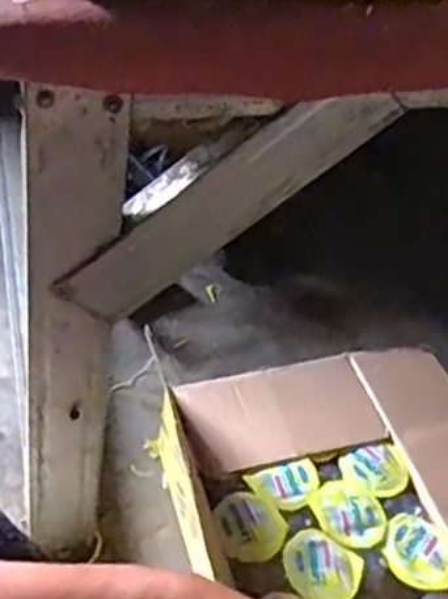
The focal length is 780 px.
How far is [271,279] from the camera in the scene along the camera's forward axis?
1.221 metres

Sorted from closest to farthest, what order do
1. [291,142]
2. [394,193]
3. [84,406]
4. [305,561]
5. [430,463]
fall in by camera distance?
[291,142], [84,406], [305,561], [430,463], [394,193]

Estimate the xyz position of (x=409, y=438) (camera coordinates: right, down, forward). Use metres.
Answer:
(0.205, 0.152, 0.946)

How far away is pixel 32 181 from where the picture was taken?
54.3 cm

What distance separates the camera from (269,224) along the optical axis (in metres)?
1.188

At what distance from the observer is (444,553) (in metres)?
0.868

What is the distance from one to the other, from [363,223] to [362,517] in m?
0.453

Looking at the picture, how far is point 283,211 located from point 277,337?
0.185 m

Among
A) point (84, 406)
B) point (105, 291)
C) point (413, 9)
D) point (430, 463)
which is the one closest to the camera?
point (413, 9)

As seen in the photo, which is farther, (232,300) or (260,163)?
(232,300)

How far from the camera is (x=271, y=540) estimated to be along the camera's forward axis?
2.778 ft

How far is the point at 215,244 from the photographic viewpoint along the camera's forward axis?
644 millimetres

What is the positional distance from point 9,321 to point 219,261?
33.1cm

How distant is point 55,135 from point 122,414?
0.592 m

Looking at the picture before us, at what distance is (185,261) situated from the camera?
648 millimetres

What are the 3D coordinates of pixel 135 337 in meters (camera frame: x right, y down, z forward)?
(-0.127, 0.052, 1.126)

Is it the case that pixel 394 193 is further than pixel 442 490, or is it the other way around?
pixel 394 193

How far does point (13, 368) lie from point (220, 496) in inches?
13.86

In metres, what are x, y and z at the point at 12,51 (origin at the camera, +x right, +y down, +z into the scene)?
(-0.125, -0.148, 0.444)

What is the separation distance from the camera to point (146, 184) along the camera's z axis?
1.988 ft

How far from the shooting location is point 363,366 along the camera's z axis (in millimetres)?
1003

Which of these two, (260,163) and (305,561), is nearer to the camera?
(260,163)

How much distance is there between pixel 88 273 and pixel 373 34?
27.7 centimetres
